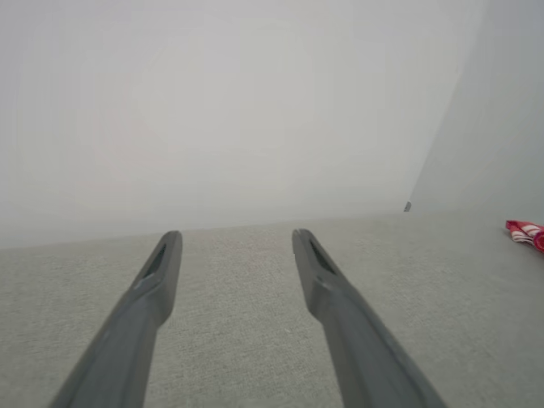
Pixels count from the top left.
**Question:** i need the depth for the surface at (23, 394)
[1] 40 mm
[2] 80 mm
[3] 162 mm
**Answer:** 3

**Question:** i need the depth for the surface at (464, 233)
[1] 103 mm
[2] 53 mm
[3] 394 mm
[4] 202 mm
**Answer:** 3

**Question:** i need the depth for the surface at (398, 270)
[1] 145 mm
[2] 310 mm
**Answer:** 2

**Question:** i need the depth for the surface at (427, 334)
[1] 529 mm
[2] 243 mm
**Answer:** 2

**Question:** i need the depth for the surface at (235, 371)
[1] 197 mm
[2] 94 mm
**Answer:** 1

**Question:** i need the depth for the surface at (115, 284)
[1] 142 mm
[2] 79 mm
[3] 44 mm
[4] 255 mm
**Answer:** 4

